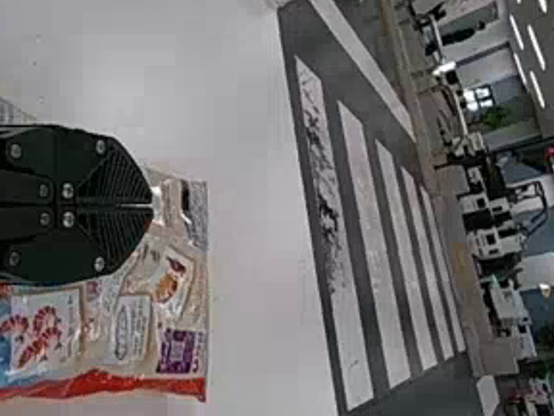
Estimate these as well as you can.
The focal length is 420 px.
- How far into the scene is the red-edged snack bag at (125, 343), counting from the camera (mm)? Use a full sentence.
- The red-edged snack bag at (125, 343) sits 230 millimetres from the camera.
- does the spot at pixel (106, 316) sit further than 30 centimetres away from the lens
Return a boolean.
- false
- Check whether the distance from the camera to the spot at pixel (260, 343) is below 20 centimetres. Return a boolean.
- false
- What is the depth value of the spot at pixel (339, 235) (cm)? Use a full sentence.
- The camera is separated from the spot at pixel (339, 235) by 272.4 centimetres.
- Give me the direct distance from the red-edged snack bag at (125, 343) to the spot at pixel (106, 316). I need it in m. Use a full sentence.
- The red-edged snack bag at (125, 343) and the spot at pixel (106, 316) are 0.022 metres apart.
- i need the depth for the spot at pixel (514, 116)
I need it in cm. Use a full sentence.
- Along the camera's viewing axis, the spot at pixel (514, 116) is 1258.0 centimetres out.
